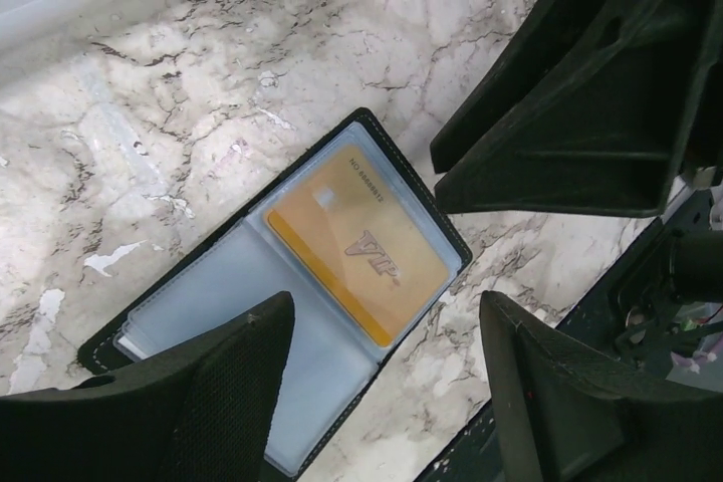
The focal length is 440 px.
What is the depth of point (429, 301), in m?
0.230
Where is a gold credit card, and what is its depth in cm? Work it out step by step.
Position in the image: (339, 220)
Opposite edges: (305, 178), (423, 307)
Apparent size = √((423 − 305)² + (307 − 178)²) = 175 px
True size ≈ 8.8 cm
Distance = focal length × true size / apparent size = 440 × 8.8 / 175 = 22.1 cm
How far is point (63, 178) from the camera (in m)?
0.151
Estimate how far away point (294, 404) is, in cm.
18.8
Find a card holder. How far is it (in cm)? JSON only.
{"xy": [390, 265], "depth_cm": 21.6}
